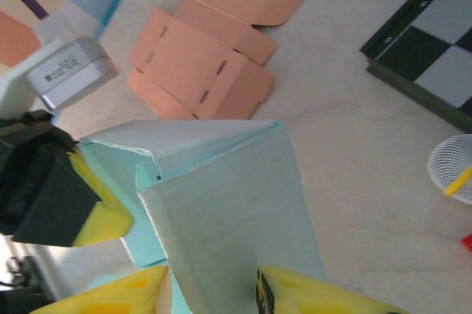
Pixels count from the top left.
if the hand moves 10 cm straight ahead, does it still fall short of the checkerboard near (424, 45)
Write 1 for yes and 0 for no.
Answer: 1
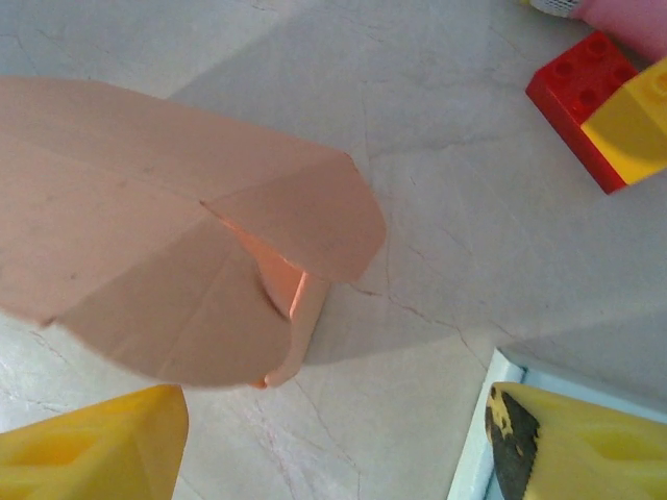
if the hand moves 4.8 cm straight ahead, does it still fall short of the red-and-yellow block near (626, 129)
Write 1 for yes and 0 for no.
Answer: 1
